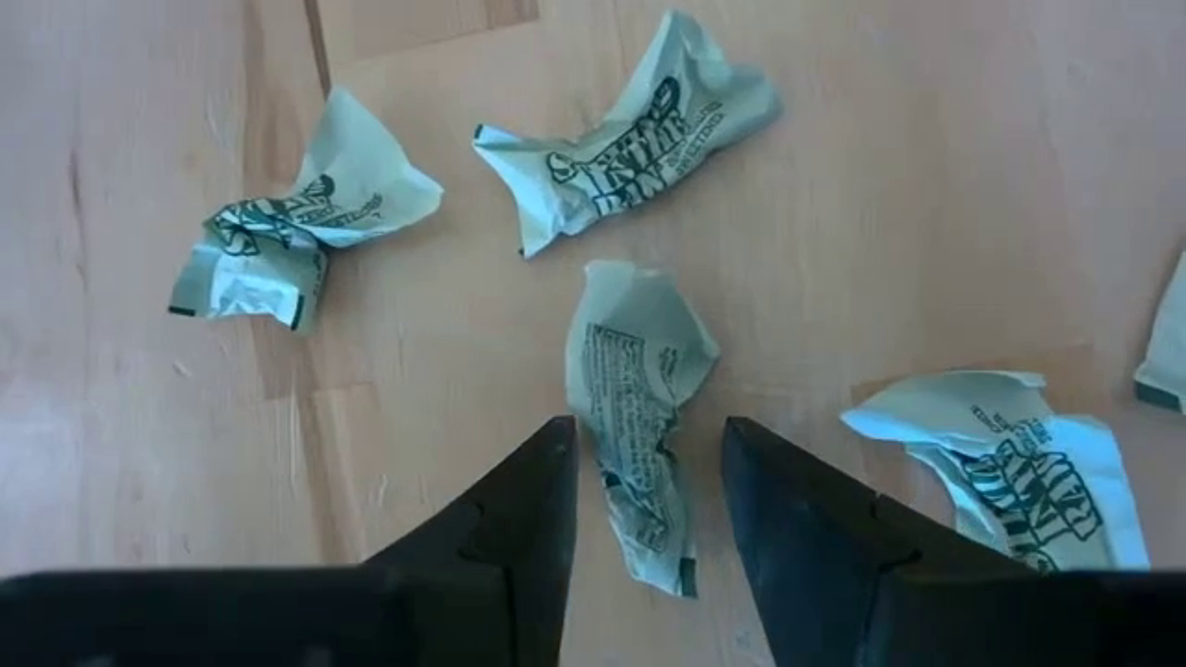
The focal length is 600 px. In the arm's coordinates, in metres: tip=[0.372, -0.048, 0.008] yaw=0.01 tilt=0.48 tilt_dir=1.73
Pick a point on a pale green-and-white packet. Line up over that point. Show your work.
Pale green-and-white packet: at (360, 195)
Spot straight below the gripper: (653, 443)
Offset right in the picture: about -0.053 m
Offset up in the picture: about 0.045 m
Picture right, in the arm's axes = (cos(yaw), sin(yaw)) = (cos(0.01), sin(0.01)) = (1.000, 0.010)
Picture up, in the arm's axes = (-sin(yaw), cos(yaw)) = (-0.010, 1.000)
Move = offset right * picture right + offset up * picture up = -0.053 * (1.000, 0.010) + 0.045 * (-0.010, 1.000) = (-0.053, 0.044) m
Goal = tip + move = (0.372, -0.048) + (-0.053, 0.044) = (0.319, -0.004) m
Length of the move = sqrt((-0.053)^2 + 0.044^2) = 0.069 m
Lined up to begin with (within 0.02 m)? 0.069 >= 0.02, so no
